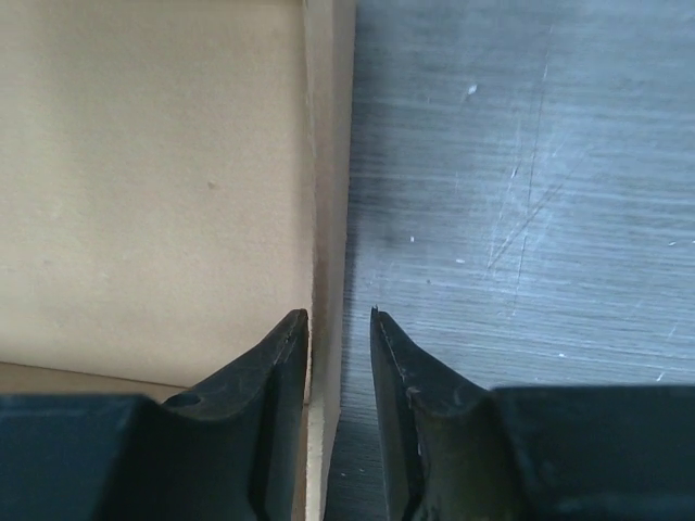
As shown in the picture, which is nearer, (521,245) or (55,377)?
(521,245)

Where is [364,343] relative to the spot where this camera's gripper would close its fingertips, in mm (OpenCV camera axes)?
(13, 18, 47)

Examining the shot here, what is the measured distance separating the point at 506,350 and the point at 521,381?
20 mm

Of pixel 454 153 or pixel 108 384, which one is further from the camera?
pixel 108 384

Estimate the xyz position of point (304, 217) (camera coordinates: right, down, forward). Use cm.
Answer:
(-1.5, -1.9, 17.0)

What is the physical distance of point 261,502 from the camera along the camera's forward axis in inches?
2.86

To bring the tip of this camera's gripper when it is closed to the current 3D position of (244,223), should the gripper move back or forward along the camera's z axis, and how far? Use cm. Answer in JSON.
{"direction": "forward", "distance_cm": 2.5}

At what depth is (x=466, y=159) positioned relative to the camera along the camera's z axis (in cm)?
15.2

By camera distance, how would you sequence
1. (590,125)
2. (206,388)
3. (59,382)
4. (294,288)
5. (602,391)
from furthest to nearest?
(59,382) > (294,288) > (590,125) > (206,388) > (602,391)

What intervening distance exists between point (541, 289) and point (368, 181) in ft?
0.27

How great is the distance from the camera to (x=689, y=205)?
0.487 feet

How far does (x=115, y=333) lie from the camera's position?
0.21 meters

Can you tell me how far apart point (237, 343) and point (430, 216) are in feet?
0.36

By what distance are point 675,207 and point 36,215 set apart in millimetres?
257

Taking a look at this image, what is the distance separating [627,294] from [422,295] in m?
0.08

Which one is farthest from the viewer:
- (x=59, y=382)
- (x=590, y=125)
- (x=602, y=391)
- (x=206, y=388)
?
(x=59, y=382)

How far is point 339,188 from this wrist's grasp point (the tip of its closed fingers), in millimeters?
45

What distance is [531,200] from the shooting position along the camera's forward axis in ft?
0.51

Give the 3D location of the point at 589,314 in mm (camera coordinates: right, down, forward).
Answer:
(102, 20, 174)

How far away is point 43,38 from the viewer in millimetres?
151

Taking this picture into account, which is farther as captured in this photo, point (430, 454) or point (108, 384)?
point (108, 384)

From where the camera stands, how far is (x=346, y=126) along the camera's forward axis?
14.8 centimetres

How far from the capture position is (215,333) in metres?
0.20

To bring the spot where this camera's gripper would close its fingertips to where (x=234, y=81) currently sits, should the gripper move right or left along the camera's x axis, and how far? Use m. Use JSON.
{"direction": "left", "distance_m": 0.036}

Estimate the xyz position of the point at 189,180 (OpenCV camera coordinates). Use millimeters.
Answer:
(-61, -34, 170)

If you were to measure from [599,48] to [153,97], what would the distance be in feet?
0.50

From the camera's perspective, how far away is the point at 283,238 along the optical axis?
6.91 inches
